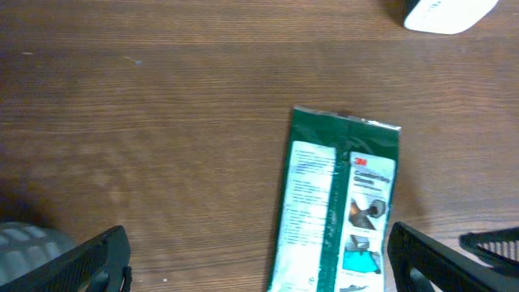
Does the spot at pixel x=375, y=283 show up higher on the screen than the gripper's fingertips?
No.

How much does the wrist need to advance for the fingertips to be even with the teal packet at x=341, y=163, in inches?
8.0 inches.

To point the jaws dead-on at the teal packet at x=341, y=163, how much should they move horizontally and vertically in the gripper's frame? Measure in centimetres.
9.8 centimetres right, 8.4 centimetres down.

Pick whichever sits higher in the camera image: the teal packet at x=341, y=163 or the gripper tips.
The teal packet at x=341, y=163.

